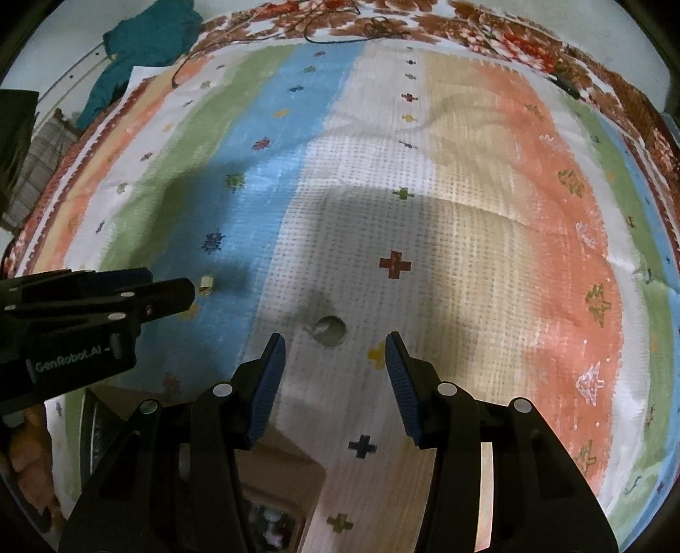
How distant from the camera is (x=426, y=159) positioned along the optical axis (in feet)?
0.65

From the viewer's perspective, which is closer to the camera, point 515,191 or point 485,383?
point 485,383

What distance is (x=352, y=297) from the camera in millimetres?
165

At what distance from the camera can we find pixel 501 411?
70 mm

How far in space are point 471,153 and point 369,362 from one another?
0.20 meters

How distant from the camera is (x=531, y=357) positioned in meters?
0.14

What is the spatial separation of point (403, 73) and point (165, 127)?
0.35 metres

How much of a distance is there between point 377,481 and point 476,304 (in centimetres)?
12.9

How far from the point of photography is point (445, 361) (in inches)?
5.69

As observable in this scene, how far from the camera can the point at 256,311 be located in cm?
16.9

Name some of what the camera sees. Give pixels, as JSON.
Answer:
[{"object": "silver ring", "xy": [330, 331]}]

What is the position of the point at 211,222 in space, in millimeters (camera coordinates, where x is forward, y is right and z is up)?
(200, -108, 48)

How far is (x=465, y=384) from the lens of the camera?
138 millimetres

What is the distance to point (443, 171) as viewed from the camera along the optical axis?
192mm

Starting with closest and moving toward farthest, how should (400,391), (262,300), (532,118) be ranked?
(400,391), (262,300), (532,118)

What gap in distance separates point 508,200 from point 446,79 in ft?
0.75

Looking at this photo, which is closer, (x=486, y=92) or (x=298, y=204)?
(x=298, y=204)

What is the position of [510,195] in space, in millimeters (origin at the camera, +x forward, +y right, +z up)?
(181, 146, 71)
